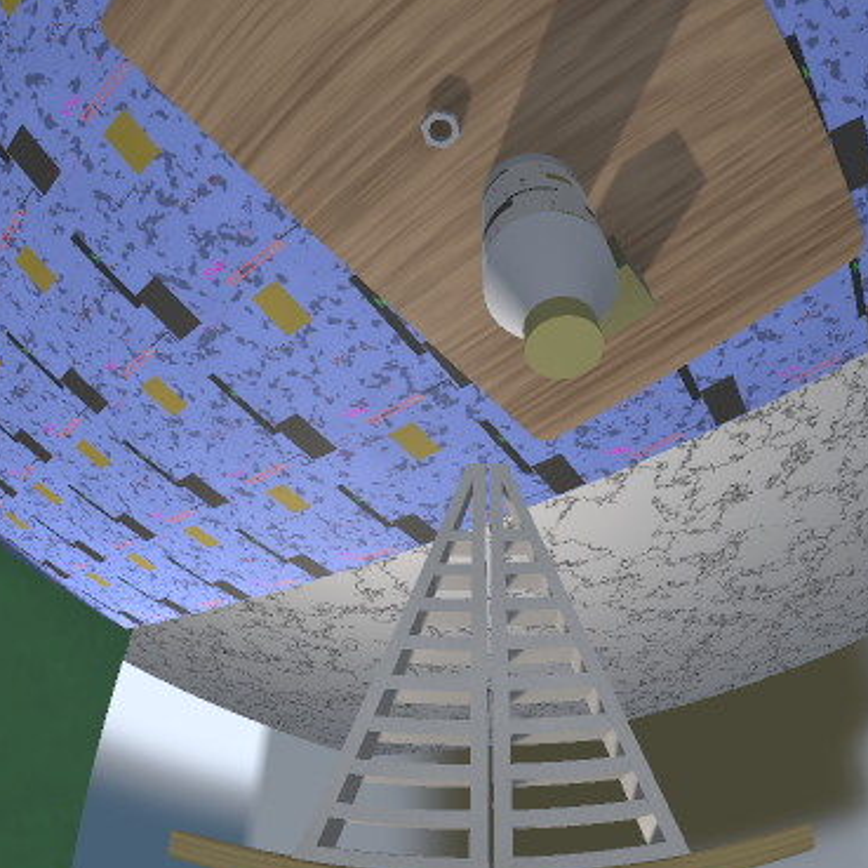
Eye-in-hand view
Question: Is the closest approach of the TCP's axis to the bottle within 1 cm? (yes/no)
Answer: no

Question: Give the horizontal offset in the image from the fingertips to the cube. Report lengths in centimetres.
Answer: It comes to 8.6 cm right.

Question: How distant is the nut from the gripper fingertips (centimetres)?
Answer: That's about 21.2 cm.

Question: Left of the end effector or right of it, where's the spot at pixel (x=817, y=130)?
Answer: That's right.

